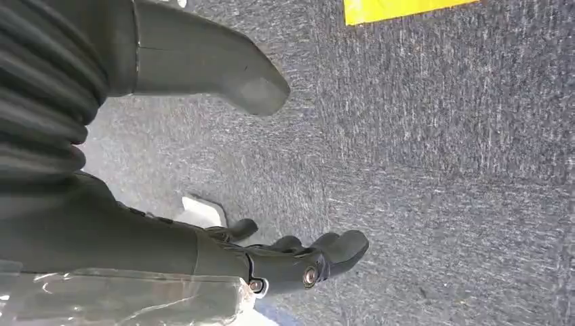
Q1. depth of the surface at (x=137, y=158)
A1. 1467mm

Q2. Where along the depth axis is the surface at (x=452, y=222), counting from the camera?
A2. 616mm

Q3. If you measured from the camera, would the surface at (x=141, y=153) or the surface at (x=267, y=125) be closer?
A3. the surface at (x=267, y=125)

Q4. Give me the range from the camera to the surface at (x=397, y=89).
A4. 583mm

